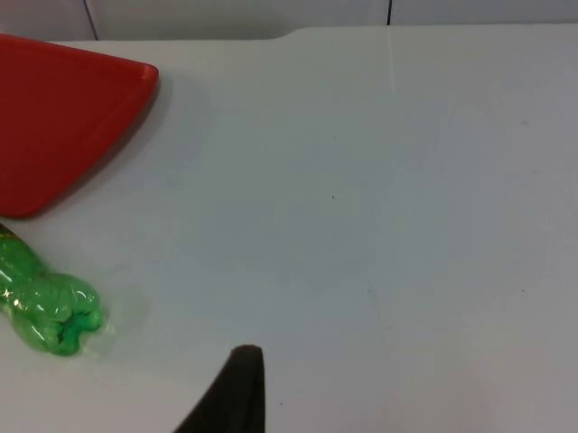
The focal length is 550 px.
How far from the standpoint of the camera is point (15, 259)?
435mm

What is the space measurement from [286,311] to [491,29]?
19.08 inches

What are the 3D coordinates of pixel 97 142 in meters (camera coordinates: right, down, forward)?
(-0.195, -0.092, 0.566)

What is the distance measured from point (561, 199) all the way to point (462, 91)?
0.179 meters

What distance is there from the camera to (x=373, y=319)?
44.2cm

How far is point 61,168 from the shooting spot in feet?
1.856

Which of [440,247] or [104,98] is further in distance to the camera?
[104,98]

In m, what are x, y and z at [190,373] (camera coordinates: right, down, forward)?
(-0.074, 0.107, 0.419)

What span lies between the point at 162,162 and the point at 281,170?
0.411 feet

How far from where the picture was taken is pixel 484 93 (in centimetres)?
62.1

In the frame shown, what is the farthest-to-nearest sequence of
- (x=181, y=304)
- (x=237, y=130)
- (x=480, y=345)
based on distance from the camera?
1. (x=237, y=130)
2. (x=181, y=304)
3. (x=480, y=345)

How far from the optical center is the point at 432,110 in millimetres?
607

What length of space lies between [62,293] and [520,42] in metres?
0.594

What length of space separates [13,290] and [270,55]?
0.422 metres

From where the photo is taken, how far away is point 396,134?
0.584 metres

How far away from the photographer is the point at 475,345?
0.424m

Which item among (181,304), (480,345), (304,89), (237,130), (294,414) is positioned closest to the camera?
(294,414)

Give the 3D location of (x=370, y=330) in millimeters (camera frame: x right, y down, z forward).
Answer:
(65, 78, 435)

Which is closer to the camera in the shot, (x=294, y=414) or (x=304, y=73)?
(x=294, y=414)

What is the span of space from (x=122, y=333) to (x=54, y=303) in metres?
0.058

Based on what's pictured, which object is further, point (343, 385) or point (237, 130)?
point (237, 130)

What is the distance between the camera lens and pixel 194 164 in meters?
0.569

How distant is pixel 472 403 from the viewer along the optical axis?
394mm
